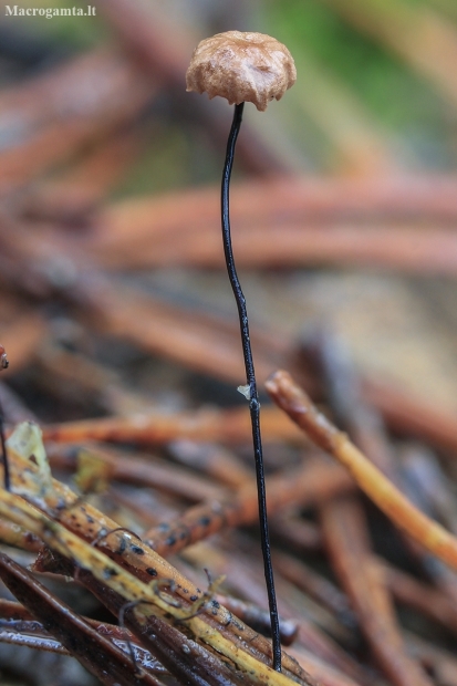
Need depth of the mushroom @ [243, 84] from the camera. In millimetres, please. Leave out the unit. 52
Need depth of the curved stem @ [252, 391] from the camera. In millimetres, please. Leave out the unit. 55
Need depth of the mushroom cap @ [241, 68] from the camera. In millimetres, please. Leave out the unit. 52
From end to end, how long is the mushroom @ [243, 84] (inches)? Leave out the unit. 1.3
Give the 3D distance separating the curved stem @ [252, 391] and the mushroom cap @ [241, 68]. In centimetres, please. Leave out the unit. 1.7
